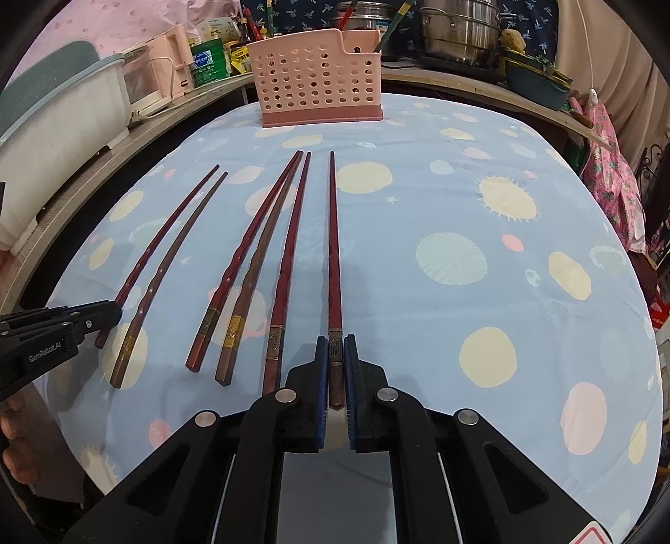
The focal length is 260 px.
<question>How far does the blue patterned tablecloth @ x=461, y=293 lie from the point of view of this shot (inches)? Return JSON.</question>
<answer>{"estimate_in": 5.6}</answer>
<question>How far is the blue patterned tablecloth @ x=461, y=293 located from the pink perforated utensil holder @ x=318, y=80 (inches)? Return JSON.</question>
<answer>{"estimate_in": 13.0}</answer>
<question>Please verify whether the lens is less than 7.6 inches from the pink perforated utensil holder @ x=318, y=80. Return JSON.</question>
<answer>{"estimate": false}</answer>
<question>When you look at this picture and think about how far things are from the camera, which would you say is nearer, pixel x=234, y=139 or pixel x=500, y=395? Return JSON.</question>
<answer>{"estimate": "pixel x=500, y=395"}</answer>
